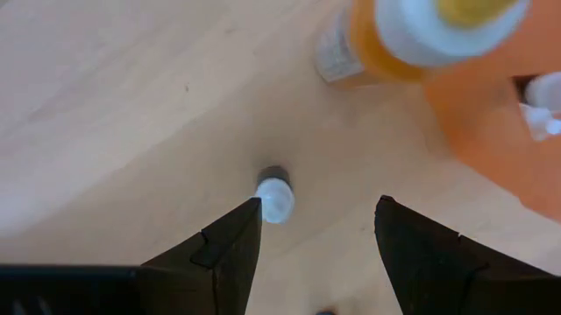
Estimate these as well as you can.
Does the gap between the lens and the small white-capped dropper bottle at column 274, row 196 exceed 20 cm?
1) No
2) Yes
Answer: 1)
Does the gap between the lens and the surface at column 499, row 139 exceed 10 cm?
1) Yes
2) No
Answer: 1)
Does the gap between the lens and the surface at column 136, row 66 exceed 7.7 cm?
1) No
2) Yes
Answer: 2)
